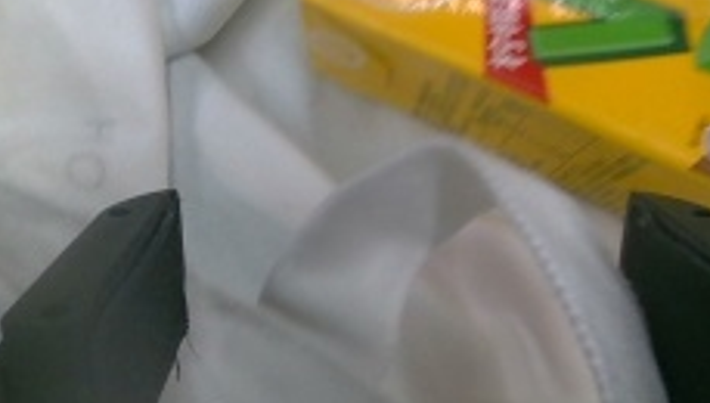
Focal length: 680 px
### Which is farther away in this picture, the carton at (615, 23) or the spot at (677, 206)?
The carton at (615, 23)

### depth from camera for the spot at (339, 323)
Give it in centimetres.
16.4 cm

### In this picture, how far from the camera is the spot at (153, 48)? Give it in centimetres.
15.9 cm

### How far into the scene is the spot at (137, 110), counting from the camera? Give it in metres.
0.155 m

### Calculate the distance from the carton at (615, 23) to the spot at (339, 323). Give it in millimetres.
90 mm

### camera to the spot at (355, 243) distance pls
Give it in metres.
0.161 m

